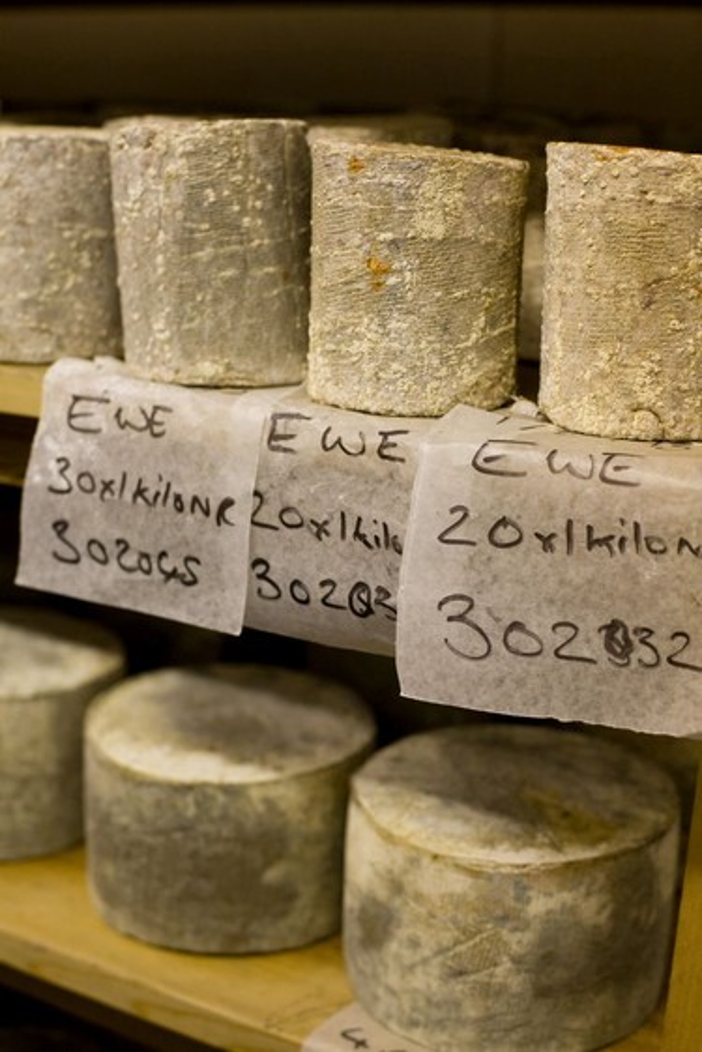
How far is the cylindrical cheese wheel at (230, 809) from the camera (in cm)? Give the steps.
Edge pixels: (83, 737), (375, 737)
Real size ≈ 25.1 cm
Size in the image = 375 - 83 = 292 px
Focal length ≈ 1280 px
Distance from the camera = focal length · real size / size in the image = 1280 · 25.1 / 292 = 110.0 cm
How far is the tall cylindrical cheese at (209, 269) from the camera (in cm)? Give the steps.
Edge pixels: (214, 119), (212, 387)
Real size ≈ 19.3 cm
Size in the image = √((214 - 212)² + (387 - 119)²) = 268 px
Distance from the camera = focal length · real size / size in the image = 1280 · 19.3 / 268 = 92.2 cm
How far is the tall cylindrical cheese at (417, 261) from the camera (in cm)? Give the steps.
Edge pixels: (417, 145), (417, 417)
Real size ≈ 18.1 cm
Size in the image = 417 - 145 = 272 px
Distance from the camera = focal length · real size / size in the image = 1280 · 18.1 / 272 = 85.2 cm
